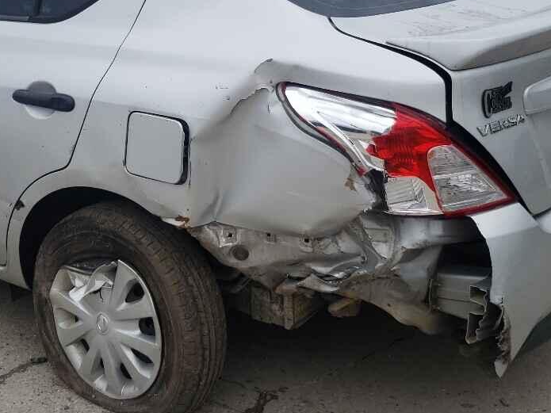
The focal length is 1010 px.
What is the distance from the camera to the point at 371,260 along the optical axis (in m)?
2.63

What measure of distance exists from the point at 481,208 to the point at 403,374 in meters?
1.02

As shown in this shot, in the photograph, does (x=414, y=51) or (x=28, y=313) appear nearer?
(x=414, y=51)

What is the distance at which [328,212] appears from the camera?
256 centimetres

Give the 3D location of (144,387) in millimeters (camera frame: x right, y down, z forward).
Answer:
(-388, 533, 3013)

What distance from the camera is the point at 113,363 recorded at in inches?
120

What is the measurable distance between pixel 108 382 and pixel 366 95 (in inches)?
48.6

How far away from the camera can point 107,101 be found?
2.81 m

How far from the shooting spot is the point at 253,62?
2626 mm

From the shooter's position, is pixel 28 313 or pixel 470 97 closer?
pixel 470 97

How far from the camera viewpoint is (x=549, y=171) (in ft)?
9.30

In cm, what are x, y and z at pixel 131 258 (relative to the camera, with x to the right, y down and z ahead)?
(-41, 15, 286)

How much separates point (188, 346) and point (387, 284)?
0.60m

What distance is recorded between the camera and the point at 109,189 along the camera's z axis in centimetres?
284

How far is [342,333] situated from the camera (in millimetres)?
3683

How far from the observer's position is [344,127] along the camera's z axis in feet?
8.32

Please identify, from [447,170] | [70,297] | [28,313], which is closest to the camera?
[447,170]

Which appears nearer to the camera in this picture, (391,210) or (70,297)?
(391,210)

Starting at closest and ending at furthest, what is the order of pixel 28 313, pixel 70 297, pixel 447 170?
pixel 447 170 → pixel 70 297 → pixel 28 313

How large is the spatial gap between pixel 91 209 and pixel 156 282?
0.31m

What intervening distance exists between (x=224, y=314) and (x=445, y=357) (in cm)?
99

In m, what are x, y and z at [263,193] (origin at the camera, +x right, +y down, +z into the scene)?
(-0.03, -0.03, 2.63)

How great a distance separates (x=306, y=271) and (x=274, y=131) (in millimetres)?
390
